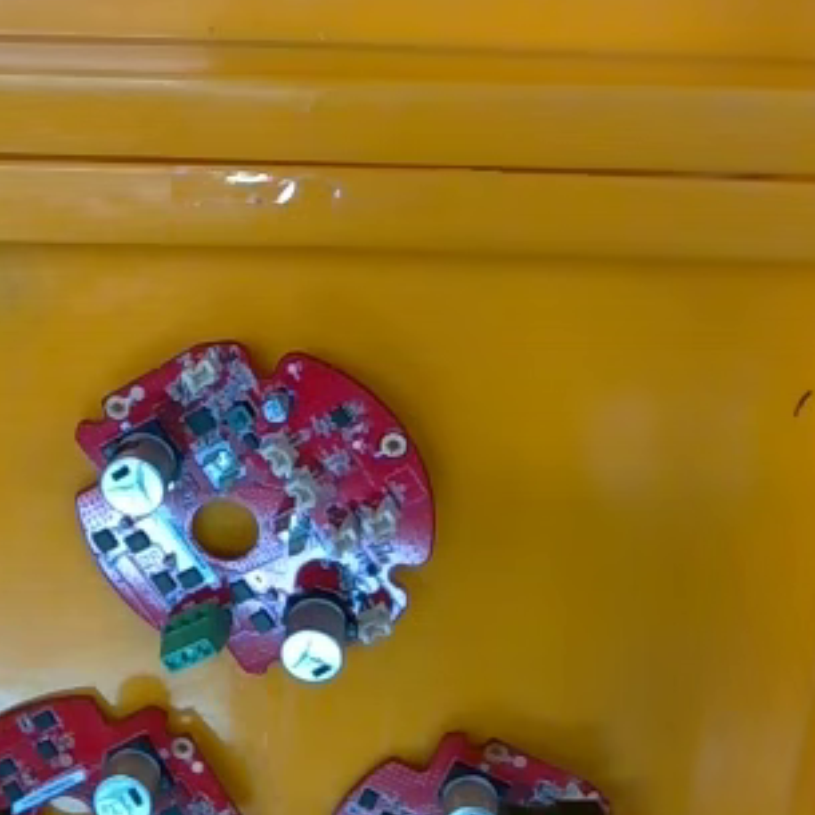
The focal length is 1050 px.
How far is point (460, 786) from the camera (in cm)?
29.1
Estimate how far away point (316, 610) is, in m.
0.268
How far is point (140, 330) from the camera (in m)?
0.263
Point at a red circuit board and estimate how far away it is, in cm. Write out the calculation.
Position in the image: (330, 484)
Endpoints: (91, 547), (419, 457)
Apparent size = √((419 - 91)² + (547 - 457)²) = 340 px
Actual size ≈ 8.9 cm
Depth = focal length × actual size / apparent size = 1050 × 8.9 / 340 = 27.5 cm
